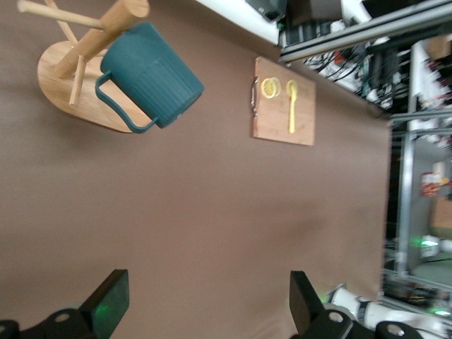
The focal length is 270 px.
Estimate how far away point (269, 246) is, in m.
0.898
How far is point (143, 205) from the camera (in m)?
0.580
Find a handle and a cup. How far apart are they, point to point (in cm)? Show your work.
Handle: pixel (106, 77), depth ≈ 30.5 cm
Cup: pixel (140, 63), depth ≈ 29.6 cm
Difference in the image plane ≈ 4.3 cm
Depth difference = 30.5 - 29.6 = 0.9 cm
Straight-line distance = √(difference in the image plane² + depth difference²) = √(4.3² + 0.9²) = 4.4 cm
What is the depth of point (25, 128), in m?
0.433
